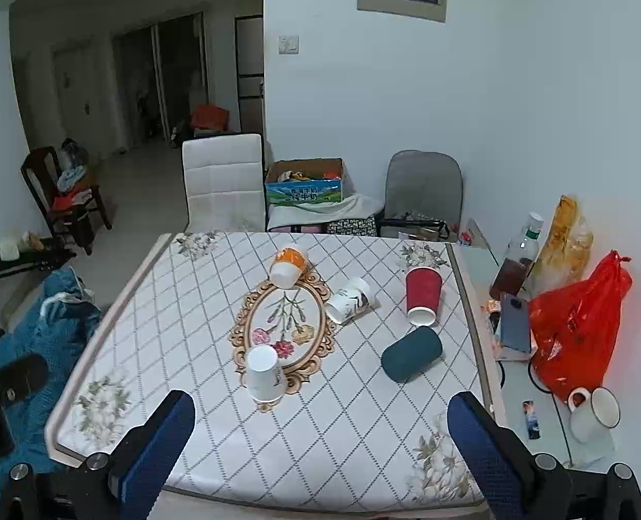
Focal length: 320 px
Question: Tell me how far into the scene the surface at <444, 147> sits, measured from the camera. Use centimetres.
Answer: That's 145.5 cm.

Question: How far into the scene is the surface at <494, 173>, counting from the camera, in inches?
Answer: Its depth is about 45.5 in.

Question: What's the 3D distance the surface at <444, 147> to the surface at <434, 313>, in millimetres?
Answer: 1157 mm

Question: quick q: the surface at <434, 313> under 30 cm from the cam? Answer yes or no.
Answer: no

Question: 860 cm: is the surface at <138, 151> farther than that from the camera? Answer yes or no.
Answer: no

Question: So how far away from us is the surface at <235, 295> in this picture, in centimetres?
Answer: Close to 71.1 cm.

